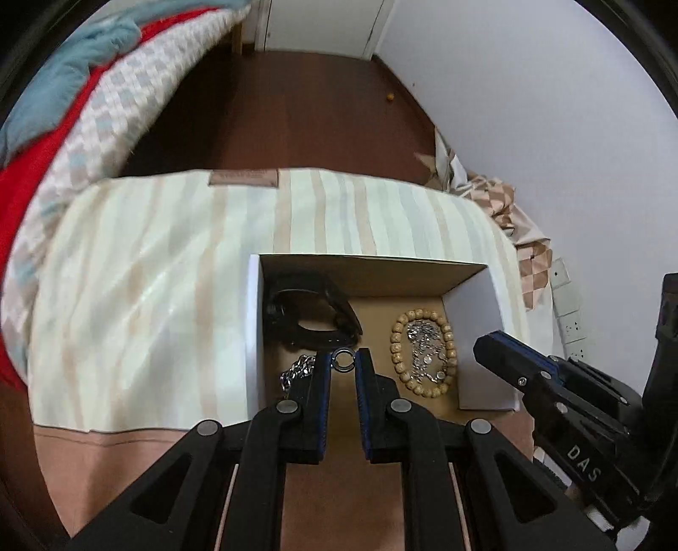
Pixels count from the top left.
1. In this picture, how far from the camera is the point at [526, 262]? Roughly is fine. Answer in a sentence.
It's about 604 mm away.
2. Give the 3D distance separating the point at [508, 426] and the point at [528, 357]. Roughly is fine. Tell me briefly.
Somewhere around 173 mm.
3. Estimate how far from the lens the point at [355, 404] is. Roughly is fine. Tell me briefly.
Looks like 193 mm.
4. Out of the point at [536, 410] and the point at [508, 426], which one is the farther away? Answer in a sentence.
That would be the point at [508, 426].
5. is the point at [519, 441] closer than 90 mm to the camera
nope
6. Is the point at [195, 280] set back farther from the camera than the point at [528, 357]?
yep
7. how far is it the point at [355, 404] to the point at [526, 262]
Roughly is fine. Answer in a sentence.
It comes to 683 mm.
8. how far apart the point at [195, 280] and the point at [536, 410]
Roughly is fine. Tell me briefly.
Roughly 239 mm in a straight line.
